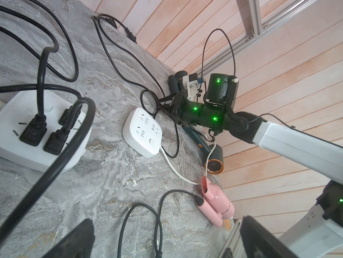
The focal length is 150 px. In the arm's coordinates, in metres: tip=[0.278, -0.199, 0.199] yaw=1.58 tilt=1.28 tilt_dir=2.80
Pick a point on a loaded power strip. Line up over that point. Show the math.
Loaded power strip: at (3, 135)
Where the gripper would land: (58, 243)
Offset right in the image ≈ -0.101 m
Offset up in the image ≈ 0.084 m
Image right, in the arm's axes = (cos(yaw), sin(yaw)) = (cos(1.58), sin(1.58)) = (-0.009, 1.000)
Image up, in the arm's axes = (-sin(yaw), cos(yaw)) = (-1.000, -0.009)
Move = offset right × image right + offset up × image up = -0.101 × (-0.009, 1.000) + 0.084 × (-1.000, -0.009) = (-0.083, -0.102) m
New position = tip + move = (0.278, -0.199) + (-0.083, -0.102) = (0.195, -0.301) m
Distance to move = √((-0.083)² + (-0.102)²) = 0.132 m
Lined up to begin with (within 0.02 m)? 0.132 ≥ 0.02, so no
